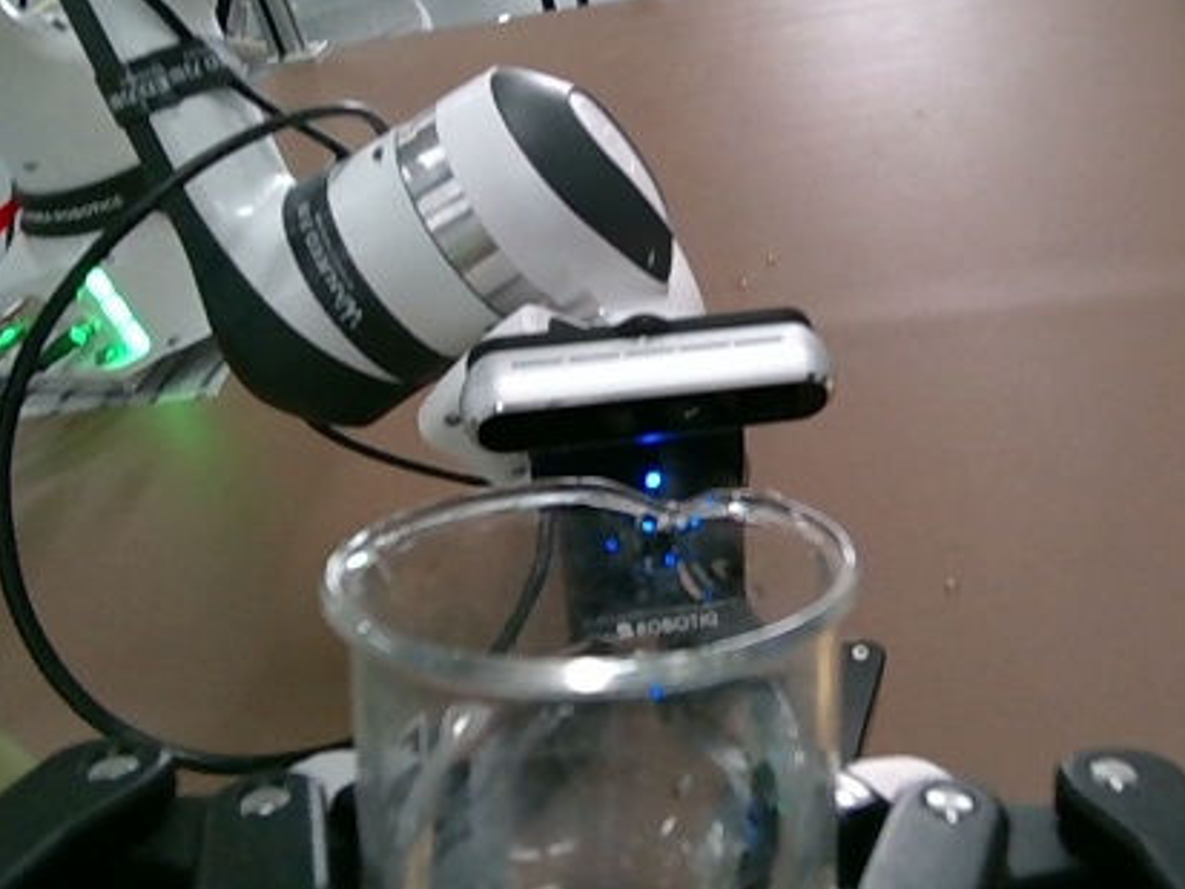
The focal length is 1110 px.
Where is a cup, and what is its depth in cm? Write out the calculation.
Position in the image: (601, 663)
Edges: (357, 729), (836, 729)
Size in pixels = 836 - 357 = 479 px
Actual size ≈ 5.2 cm
Depth = focal length · actual size / size in pixels = 1110 · 5.2 / 479 = 12.1 cm
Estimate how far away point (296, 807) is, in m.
0.11
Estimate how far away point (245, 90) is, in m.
0.42
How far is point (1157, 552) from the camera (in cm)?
53.6
